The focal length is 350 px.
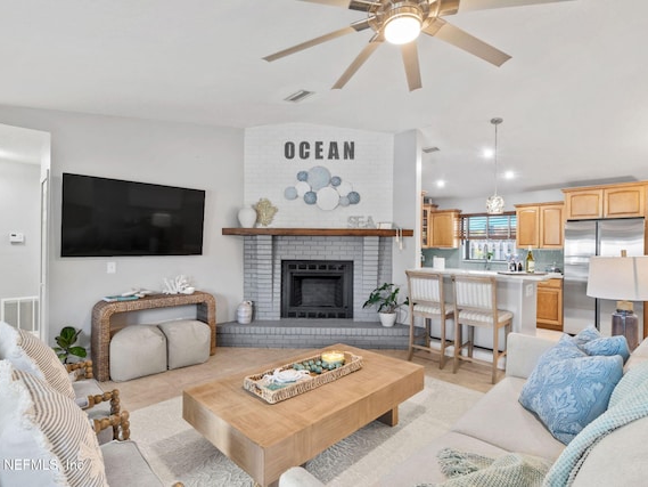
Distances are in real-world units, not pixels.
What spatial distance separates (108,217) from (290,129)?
7.68ft

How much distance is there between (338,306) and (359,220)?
117 centimetres

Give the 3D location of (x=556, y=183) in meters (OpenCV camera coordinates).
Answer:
(3.78, -0.98, 5.71)

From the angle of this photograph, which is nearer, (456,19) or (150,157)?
(456,19)

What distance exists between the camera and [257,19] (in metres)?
2.13

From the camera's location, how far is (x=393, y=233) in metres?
4.31

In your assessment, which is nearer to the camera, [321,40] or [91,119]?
[321,40]

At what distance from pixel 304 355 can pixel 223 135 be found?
3.02 meters

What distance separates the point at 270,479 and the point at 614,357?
156 cm

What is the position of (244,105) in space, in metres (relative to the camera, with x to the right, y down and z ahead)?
(-0.83, -1.43, 3.62)

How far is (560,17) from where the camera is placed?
6.81 ft

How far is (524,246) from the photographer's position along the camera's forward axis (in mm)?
6061

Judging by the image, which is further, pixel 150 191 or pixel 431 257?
pixel 431 257

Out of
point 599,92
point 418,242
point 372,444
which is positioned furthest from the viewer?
point 418,242

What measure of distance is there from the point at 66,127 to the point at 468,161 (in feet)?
16.0

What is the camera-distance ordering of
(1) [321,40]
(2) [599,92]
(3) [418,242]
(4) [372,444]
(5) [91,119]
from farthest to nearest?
(3) [418,242] → (5) [91,119] → (2) [599,92] → (4) [372,444] → (1) [321,40]

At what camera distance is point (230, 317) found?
4.46 meters

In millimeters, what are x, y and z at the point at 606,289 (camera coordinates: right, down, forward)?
(1779, 288, 2210)

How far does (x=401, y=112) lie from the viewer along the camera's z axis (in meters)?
3.72

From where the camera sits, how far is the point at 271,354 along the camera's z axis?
394 cm

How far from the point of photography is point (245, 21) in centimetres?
213

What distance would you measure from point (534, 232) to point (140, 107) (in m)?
6.03

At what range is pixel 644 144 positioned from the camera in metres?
3.93
